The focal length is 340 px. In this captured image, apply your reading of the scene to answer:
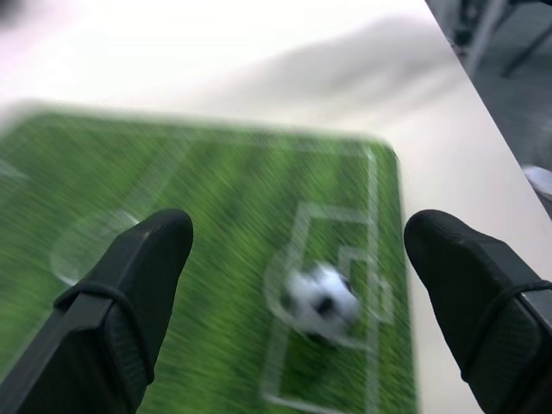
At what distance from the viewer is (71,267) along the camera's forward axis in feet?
0.46

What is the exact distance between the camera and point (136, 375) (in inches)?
2.63

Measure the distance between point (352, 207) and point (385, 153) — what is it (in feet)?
0.14

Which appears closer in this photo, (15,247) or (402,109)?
(15,247)

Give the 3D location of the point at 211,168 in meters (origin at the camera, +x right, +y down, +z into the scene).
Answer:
(-0.034, -0.021, 0.180)

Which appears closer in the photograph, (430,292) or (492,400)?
(492,400)

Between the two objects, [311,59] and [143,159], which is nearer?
[143,159]

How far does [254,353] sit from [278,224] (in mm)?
56

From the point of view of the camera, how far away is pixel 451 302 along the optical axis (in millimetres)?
79

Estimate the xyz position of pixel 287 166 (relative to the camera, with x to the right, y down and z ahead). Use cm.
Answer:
(0.6, -2.2, 17.9)

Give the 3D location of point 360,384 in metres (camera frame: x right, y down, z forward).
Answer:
(0.027, 0.057, 0.109)

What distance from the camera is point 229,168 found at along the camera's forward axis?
0.18 m

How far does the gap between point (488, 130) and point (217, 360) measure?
0.621ft

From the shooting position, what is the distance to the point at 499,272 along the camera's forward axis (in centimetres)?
6.5

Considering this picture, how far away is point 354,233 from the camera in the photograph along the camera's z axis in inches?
5.86

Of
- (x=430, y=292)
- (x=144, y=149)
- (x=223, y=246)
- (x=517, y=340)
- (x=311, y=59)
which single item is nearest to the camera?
(x=517, y=340)

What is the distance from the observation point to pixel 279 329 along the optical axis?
12.2 cm

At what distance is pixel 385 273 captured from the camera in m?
0.13

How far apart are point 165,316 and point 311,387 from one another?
5.8 cm

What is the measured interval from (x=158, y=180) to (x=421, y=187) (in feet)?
0.43

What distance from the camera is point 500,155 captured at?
7.02 inches

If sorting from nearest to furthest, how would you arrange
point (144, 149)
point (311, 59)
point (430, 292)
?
point (430, 292)
point (144, 149)
point (311, 59)

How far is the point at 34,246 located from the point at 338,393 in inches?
5.47
